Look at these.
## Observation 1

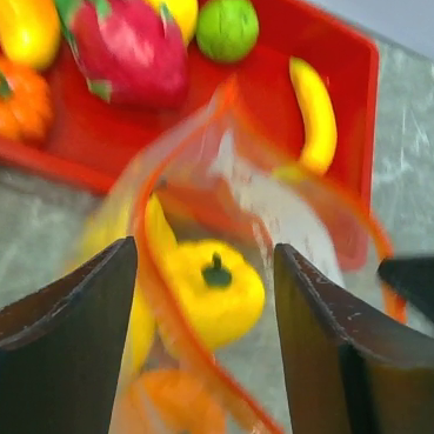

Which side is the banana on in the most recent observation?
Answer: Right.
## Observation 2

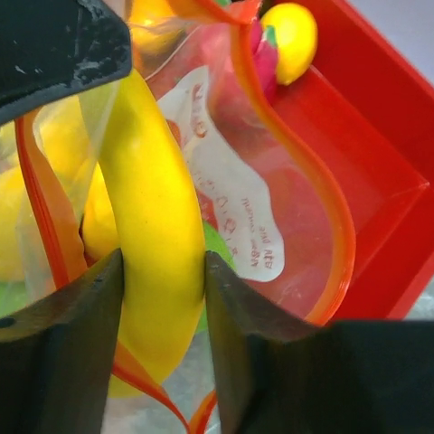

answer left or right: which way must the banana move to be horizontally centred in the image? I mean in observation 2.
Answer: Right.
